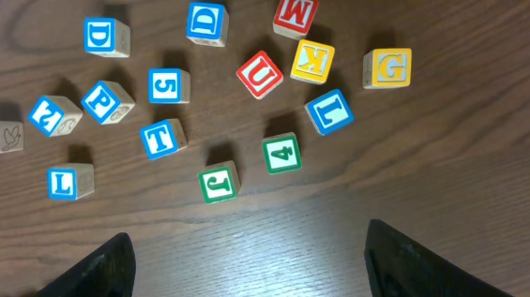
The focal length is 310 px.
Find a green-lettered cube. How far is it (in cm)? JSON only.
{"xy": [280, 145], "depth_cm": 26.3}
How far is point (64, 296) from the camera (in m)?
0.062
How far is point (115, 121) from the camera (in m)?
0.301
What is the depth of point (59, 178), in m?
0.292
